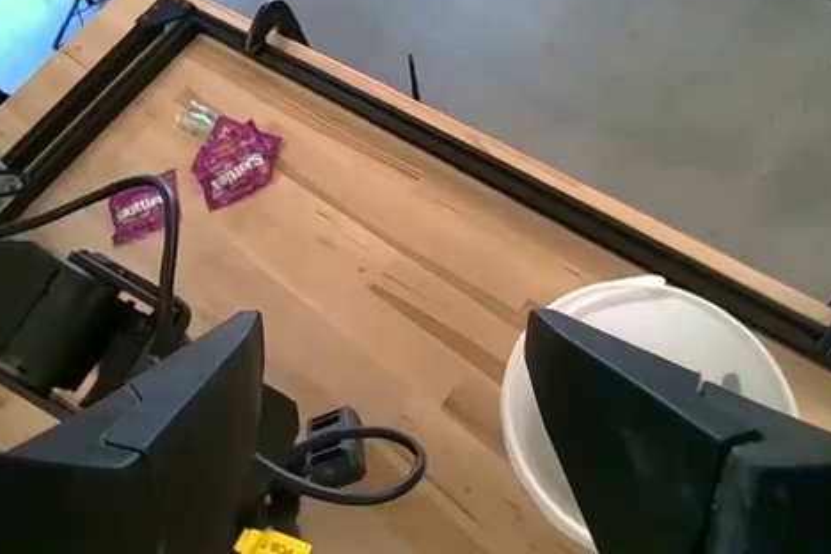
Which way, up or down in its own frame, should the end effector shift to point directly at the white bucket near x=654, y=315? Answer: down
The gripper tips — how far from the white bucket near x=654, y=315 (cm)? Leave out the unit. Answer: 28.4
